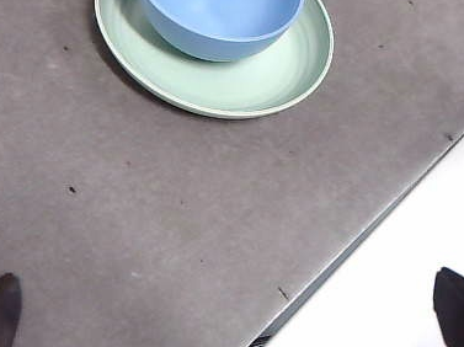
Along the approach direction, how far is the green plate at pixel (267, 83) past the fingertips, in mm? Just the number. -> 349
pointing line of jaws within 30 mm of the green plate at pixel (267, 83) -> no
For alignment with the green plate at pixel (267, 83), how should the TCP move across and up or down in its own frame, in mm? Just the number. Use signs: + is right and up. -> (31, -38)
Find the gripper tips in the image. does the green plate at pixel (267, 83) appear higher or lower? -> higher
